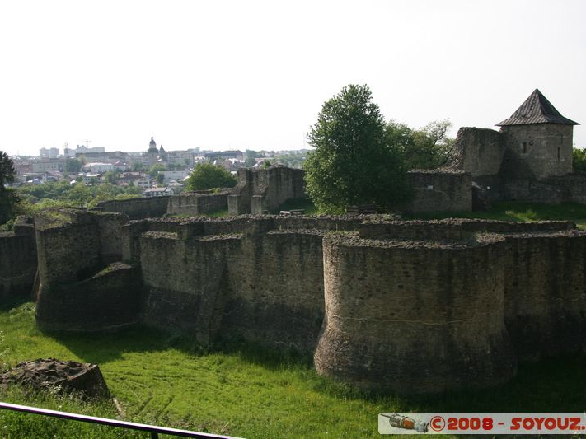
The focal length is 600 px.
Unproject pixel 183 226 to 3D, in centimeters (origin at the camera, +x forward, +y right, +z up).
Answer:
(2088, -381, -26)

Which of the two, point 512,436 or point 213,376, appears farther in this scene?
point 213,376

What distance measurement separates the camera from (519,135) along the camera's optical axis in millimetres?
28050

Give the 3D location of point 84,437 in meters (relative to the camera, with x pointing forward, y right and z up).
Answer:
(8.74, -3.03, -3.17)

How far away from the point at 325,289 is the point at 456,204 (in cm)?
1105

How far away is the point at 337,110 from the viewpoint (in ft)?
93.2

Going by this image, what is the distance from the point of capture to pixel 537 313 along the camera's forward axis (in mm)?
15884

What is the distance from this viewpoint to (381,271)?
47.3ft

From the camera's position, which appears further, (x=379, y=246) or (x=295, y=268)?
(x=295, y=268)

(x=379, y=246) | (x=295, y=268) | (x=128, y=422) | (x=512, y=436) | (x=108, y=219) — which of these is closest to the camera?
(x=128, y=422)

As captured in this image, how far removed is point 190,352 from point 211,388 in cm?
325

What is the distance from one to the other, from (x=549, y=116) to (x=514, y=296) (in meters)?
14.4

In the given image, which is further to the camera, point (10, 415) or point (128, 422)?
point (10, 415)

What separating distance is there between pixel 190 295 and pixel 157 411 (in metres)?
6.50

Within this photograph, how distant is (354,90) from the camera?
92.9 feet

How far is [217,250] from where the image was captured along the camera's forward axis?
64.9 ft

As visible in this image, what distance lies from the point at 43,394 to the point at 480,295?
32.5ft

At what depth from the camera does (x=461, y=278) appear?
14.0m

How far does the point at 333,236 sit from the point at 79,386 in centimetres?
728

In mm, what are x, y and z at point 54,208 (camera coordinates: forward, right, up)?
(29798, -11783, 531)

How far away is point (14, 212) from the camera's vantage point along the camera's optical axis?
36852mm

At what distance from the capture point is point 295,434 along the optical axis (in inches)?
503

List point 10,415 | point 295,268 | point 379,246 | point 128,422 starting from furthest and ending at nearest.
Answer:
point 295,268 > point 379,246 > point 10,415 > point 128,422
